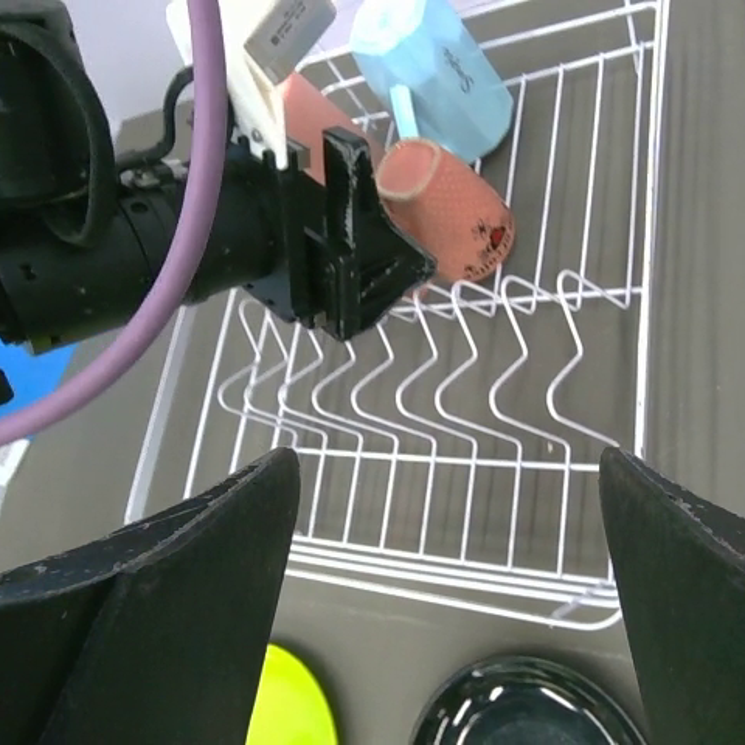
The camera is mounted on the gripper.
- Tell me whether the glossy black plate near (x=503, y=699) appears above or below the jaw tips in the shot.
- The glossy black plate near (x=503, y=699) appears below the jaw tips in the shot.
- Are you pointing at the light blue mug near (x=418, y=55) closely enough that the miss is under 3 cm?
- no
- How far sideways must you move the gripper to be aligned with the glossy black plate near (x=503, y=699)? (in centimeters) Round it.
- About 3 cm right.
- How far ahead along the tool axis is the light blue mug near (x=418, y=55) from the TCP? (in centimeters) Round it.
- Something like 32 cm.
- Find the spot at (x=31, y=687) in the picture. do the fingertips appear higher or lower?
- In the picture, the fingertips appear higher than the spot at (x=31, y=687).
